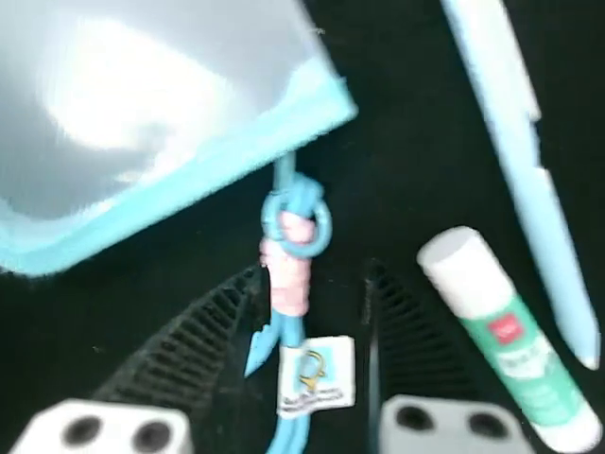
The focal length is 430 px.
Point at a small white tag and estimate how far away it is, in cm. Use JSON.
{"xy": [316, 371], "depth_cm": 15.9}
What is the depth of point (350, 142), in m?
0.138
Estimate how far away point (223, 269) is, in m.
0.151
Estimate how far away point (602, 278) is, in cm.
14.6
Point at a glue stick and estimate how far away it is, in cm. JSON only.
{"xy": [458, 262], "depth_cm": 12.7}
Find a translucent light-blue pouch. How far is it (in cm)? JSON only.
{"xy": [139, 104], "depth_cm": 13.6}
